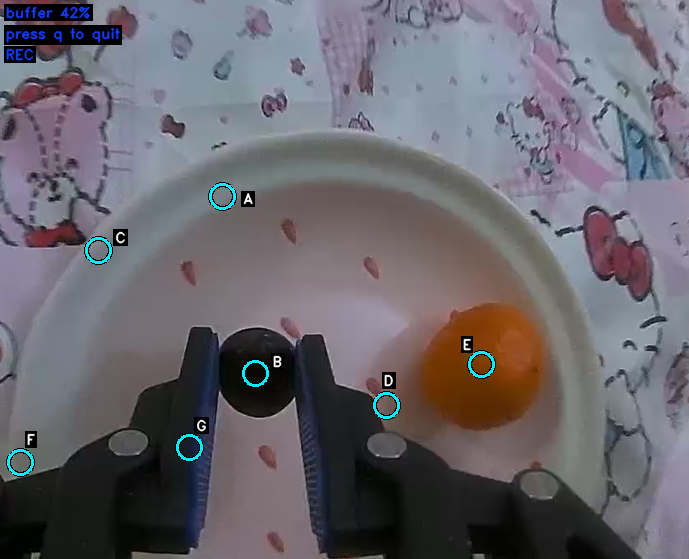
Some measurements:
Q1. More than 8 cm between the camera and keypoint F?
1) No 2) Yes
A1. 2)

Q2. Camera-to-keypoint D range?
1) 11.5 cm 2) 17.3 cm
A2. 2)

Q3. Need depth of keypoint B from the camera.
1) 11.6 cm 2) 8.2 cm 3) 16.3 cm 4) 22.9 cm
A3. 1)

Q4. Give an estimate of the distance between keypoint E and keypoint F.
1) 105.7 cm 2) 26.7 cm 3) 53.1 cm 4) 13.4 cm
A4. 4)

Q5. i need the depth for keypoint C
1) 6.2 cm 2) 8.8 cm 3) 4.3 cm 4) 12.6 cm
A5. 4)

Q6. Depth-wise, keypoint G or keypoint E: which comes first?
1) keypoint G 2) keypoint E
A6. 1)

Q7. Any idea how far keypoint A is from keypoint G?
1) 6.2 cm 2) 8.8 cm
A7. 2)

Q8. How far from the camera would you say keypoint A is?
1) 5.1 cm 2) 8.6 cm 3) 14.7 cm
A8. 3)

